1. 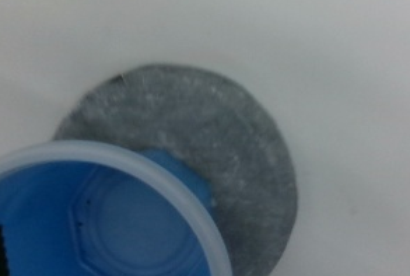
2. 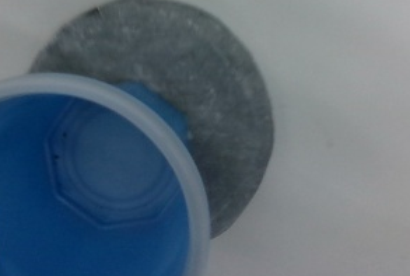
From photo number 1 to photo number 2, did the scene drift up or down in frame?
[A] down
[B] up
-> [B]
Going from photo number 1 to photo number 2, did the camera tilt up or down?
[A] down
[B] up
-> [A]
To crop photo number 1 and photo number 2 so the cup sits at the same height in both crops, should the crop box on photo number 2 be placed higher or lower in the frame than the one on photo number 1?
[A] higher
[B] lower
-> [A]
